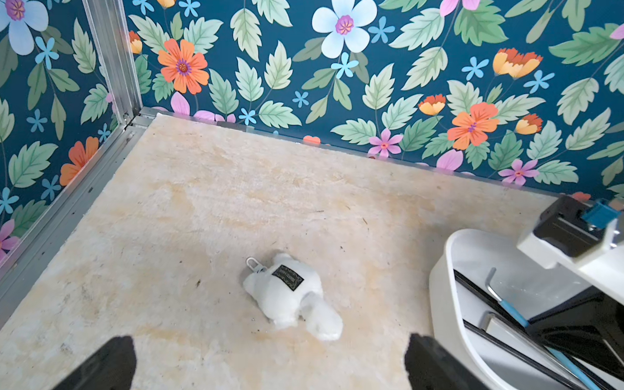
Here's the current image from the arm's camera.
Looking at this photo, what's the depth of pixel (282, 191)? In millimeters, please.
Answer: Its depth is about 428 mm.
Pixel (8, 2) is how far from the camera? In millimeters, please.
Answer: It's about 272 mm away.
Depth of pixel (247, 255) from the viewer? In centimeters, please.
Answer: Somewhere near 35 cm.
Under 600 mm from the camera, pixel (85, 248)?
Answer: yes
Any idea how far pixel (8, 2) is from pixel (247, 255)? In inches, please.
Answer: My estimate is 15 in.
